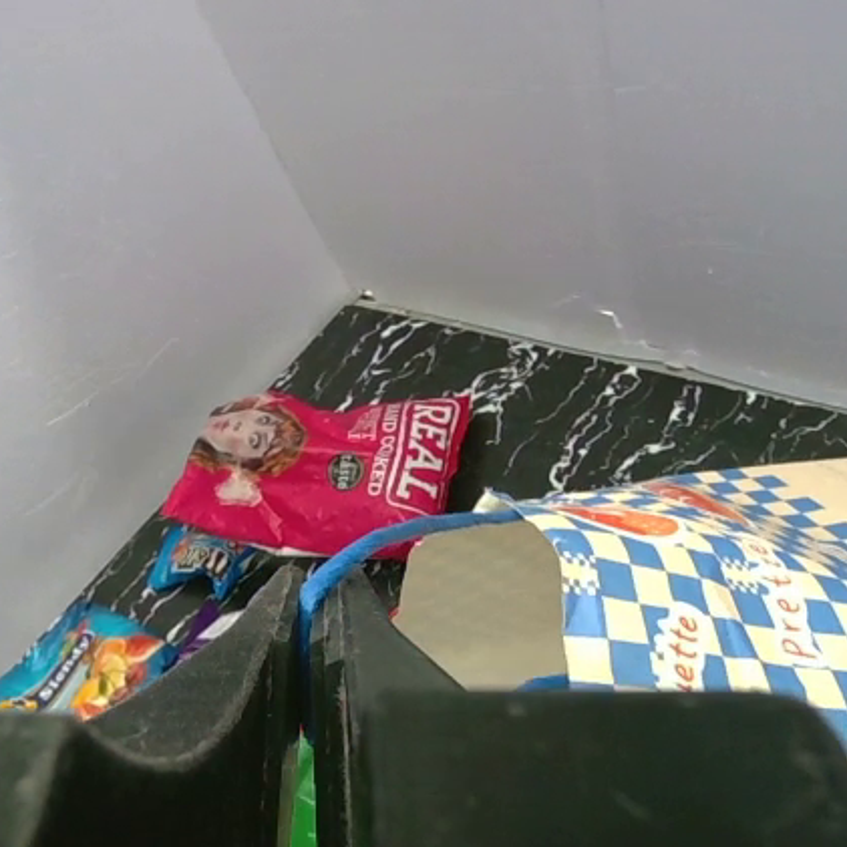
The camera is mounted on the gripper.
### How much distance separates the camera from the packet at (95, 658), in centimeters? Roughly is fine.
Around 67 cm

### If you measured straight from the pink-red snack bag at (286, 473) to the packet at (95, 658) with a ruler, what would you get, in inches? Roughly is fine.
Around 9 in

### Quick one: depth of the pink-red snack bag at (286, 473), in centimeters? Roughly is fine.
Around 67 cm

